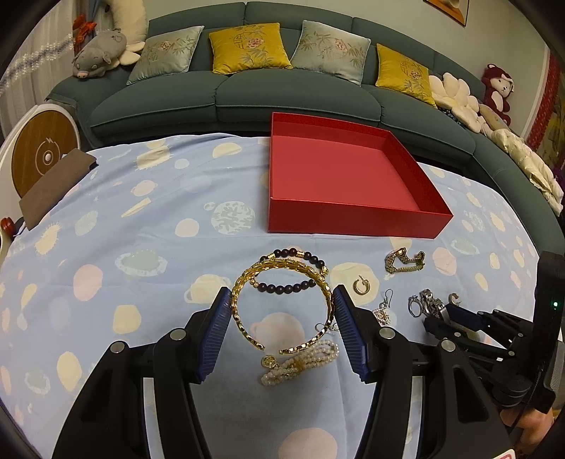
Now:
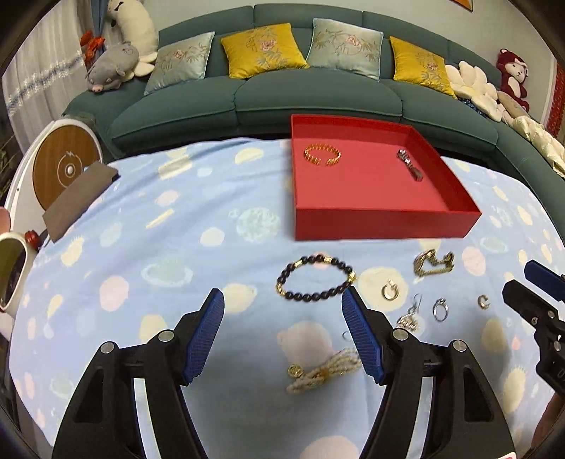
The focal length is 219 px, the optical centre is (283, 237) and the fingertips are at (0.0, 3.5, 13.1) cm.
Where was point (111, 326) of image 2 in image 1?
[85, 316]
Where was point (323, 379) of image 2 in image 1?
[297, 370]
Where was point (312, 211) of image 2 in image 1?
[286, 203]
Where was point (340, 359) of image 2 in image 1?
[314, 350]
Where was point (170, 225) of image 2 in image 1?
[146, 215]
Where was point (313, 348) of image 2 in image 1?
[287, 339]
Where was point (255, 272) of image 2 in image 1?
[228, 263]
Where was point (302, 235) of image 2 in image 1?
[276, 227]
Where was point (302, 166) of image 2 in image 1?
[279, 162]
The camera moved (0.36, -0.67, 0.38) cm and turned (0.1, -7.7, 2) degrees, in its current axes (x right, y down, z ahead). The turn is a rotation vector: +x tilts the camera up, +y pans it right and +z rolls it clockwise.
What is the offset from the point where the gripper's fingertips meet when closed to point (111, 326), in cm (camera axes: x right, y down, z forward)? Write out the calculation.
Match in image 1: (85, 316)
Lens distortion: too large to triangulate
Estimated depth ≈ 16.8 cm
Right of the camera ≈ -18.7 cm
Down from the camera ≈ 9.6 cm
From the fingertips = (right, down, depth) - fingertips = (-18.7, 9.6, 16.8) - (0.0, 3.5, 13.1) = (-18.7, 6.1, 3.7) cm
Between the fingers? no
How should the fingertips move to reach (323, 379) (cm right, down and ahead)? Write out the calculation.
Match in image 1: (297, 370)
Lens distortion: too large to triangulate
Estimated depth ≈ 14.2 cm
Right of the camera ≈ 3.1 cm
Down from the camera ≈ 11.0 cm
From the fingertips = (right, down, depth) - fingertips = (3.1, 11.0, 14.2) - (0.0, 3.5, 13.1) = (3.1, 7.5, 1.1) cm
Between the fingers? no
